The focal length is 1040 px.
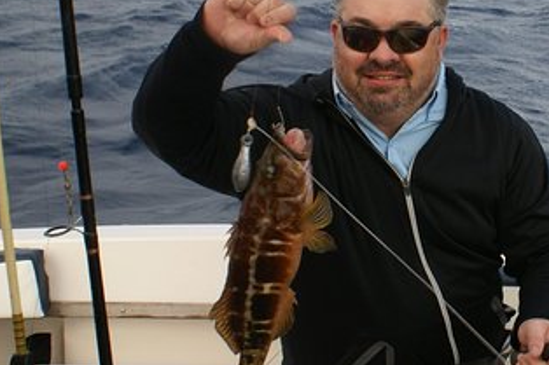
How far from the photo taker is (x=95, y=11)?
14693mm

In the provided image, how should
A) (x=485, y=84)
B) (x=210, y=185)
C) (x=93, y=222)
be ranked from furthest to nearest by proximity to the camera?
(x=485, y=84), (x=210, y=185), (x=93, y=222)

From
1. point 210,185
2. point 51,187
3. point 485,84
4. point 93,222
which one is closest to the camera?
point 93,222

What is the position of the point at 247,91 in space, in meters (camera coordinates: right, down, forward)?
(-0.07, -0.25, 2.88)

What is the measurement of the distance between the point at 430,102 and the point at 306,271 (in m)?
0.59

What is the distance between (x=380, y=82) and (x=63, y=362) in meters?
2.06

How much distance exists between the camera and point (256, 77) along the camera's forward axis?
1009 centimetres

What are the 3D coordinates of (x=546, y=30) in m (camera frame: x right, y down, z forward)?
(3.67, -2.05, 13.73)

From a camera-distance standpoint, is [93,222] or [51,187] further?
[51,187]

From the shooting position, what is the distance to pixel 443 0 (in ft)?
9.20

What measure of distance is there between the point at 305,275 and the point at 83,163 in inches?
31.4

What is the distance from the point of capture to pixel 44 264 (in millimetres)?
4001

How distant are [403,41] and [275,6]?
1.57 feet

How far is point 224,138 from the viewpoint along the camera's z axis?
2.70m

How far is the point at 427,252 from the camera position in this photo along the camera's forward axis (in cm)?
284

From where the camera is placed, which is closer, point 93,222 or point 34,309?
point 93,222

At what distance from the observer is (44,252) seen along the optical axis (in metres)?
4.00

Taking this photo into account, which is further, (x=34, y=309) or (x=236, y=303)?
(x=34, y=309)

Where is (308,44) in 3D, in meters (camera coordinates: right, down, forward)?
(0.38, -1.56, 11.69)

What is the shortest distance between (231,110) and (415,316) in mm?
746

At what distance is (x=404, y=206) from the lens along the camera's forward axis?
2.82 m

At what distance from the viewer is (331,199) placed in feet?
9.13

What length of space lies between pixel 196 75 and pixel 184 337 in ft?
6.11
